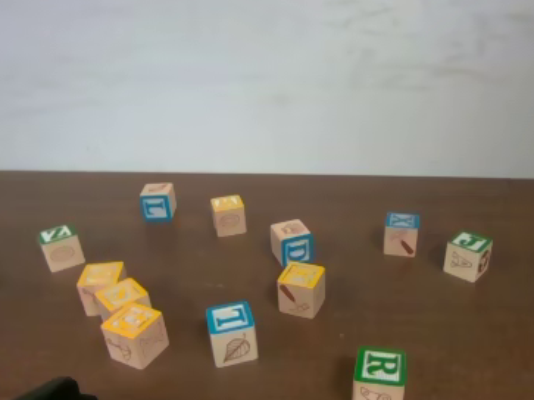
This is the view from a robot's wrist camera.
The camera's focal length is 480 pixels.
What's the as-the-crow-flies distance from the yellow block near (300, 275) to the cube near (134, 328)? Reply in plain English.
Somewhere around 13 cm.
6 cm wide hole, the cube near (134, 328) pass or not
yes
Figure out whether the cube near (134, 328) or the yellow block near (300, 275) is nearer the camera. Reply in plain English.
The cube is closest.
